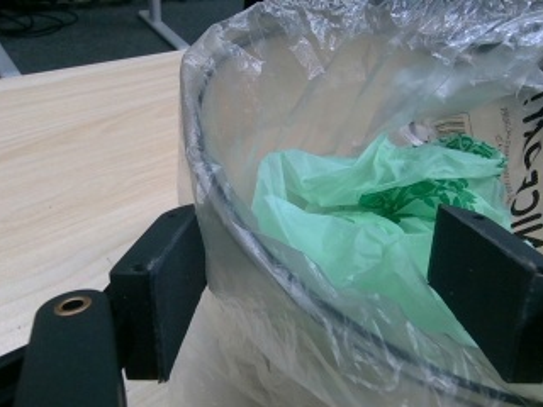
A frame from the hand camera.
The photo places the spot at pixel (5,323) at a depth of 20.6 cm.
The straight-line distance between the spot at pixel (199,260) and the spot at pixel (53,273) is 18.5 cm.
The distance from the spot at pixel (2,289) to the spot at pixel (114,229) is 7.1 cm.
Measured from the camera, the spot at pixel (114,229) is 26.1 cm away.
